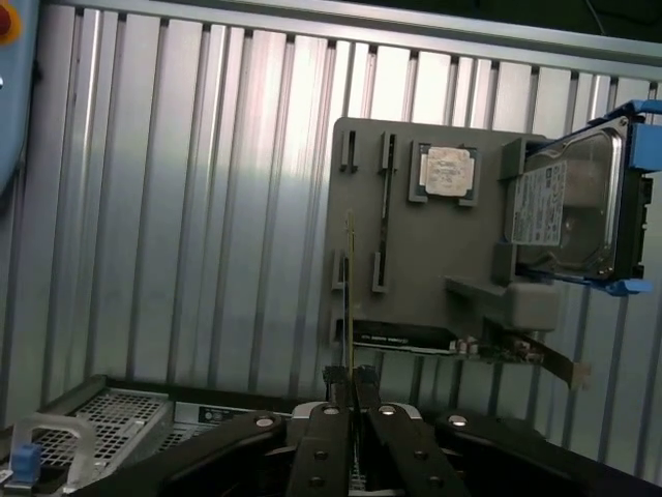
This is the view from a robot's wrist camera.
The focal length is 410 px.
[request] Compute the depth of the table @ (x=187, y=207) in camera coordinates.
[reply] approx. 38.8 centimeters
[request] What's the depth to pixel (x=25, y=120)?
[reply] approx. 35.9 centimeters
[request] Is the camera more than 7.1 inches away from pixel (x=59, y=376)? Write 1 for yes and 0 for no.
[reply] 1
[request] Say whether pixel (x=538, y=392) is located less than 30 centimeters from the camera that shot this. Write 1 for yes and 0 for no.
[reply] 0
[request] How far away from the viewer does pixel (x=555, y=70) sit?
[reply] approx. 39.3 centimeters
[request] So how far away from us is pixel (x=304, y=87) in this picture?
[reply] approx. 38.8 centimeters
